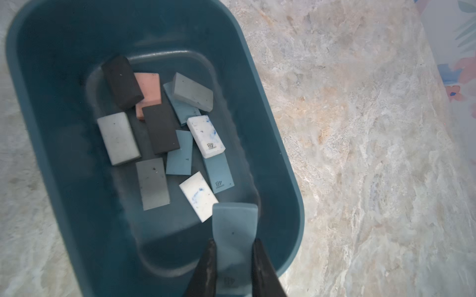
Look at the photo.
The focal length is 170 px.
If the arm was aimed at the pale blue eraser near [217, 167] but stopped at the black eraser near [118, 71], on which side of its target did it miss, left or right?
Left
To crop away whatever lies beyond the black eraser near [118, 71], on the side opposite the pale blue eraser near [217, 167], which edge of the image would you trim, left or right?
Left
